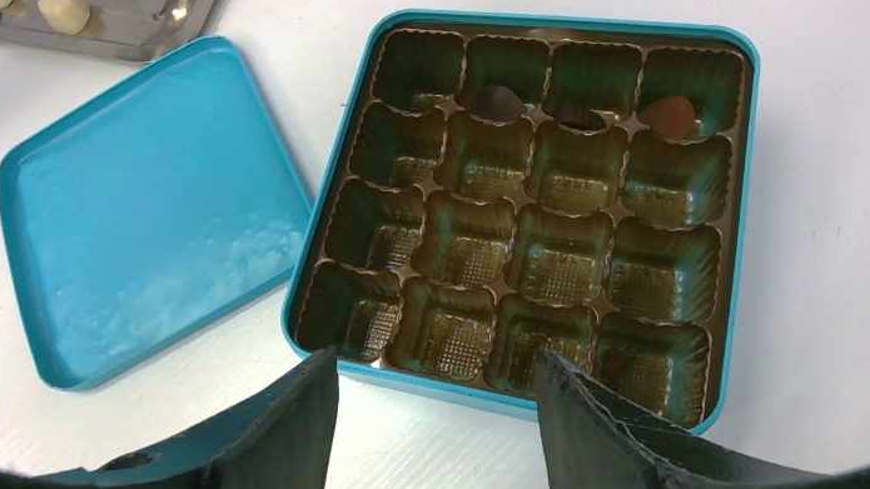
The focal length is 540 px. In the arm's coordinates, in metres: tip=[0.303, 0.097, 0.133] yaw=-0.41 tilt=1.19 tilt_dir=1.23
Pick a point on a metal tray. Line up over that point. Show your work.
Metal tray: pixel (139, 26)
Going straight down, the gripper lands at: (465, 391)
Offset right in the image ≈ -0.239 m
Offset up in the image ≈ 0.271 m
Image right, in the arm's axes = (cos(yaw), sin(yaw)) = (cos(-0.41), sin(-0.41)) = (0.917, -0.399)
Image up, in the arm's axes = (-sin(yaw), cos(yaw)) = (0.399, 0.917)
Move = offset right · image right + offset up · image up = -0.239 · (0.917, -0.399) + 0.271 · (0.399, 0.917) = (-0.111, 0.344) m
New position = tip + move = (0.303, 0.097) + (-0.111, 0.344) = (0.192, 0.441) m
Length of the move = √((-0.111)² + 0.344²) = 0.361 m
Lined up before the move (within 0.02 m)? 0.361 ≥ 0.02, so no
